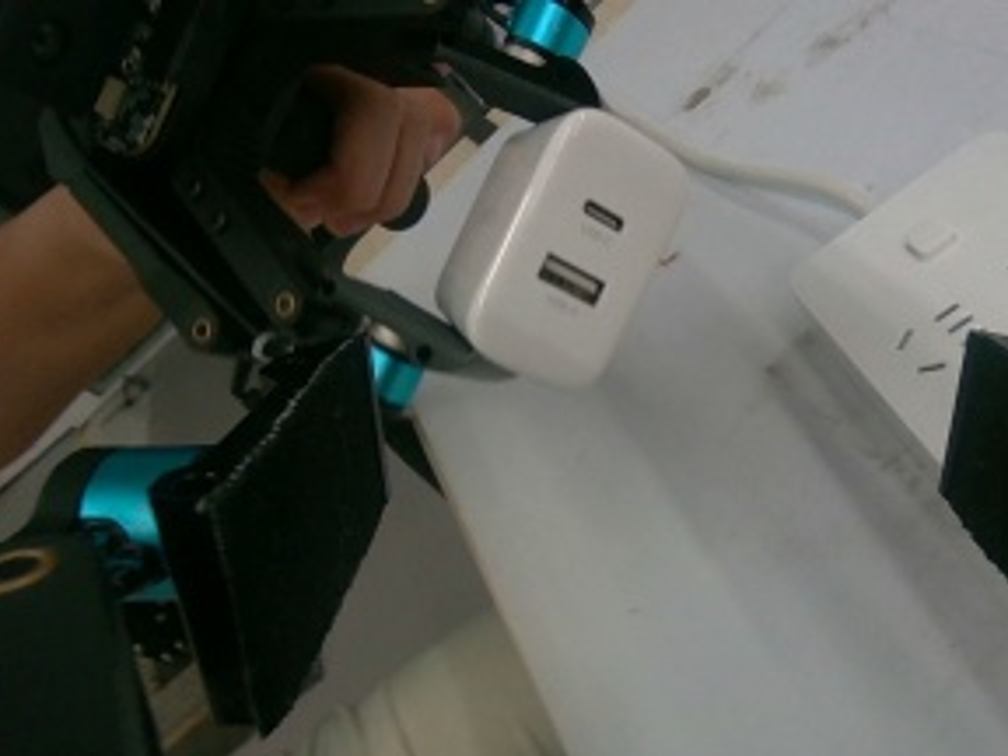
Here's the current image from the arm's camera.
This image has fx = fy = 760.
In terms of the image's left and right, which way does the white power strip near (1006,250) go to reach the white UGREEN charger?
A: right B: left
B
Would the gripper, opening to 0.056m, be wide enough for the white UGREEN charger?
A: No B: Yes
B
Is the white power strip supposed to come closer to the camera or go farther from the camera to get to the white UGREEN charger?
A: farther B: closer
B
